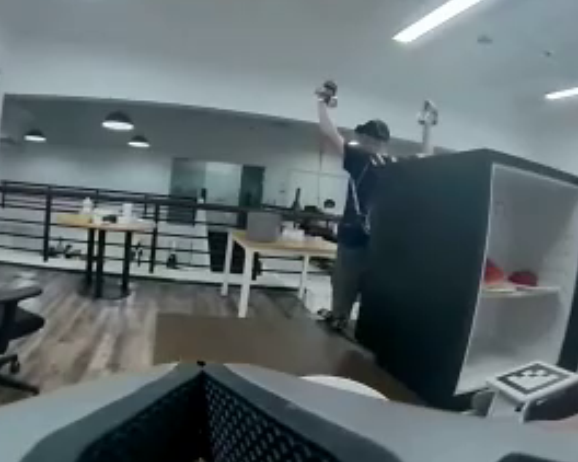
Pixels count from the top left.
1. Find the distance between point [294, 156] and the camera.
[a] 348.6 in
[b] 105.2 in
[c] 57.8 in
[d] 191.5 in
d
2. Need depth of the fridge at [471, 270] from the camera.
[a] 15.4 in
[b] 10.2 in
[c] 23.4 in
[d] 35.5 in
c
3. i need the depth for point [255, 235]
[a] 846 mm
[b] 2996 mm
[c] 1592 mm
b
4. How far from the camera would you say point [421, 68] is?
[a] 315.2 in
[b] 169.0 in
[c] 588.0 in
b
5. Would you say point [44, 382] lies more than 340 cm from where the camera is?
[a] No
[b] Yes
a
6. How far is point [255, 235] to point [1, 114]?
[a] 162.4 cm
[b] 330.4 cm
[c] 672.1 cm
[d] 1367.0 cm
b
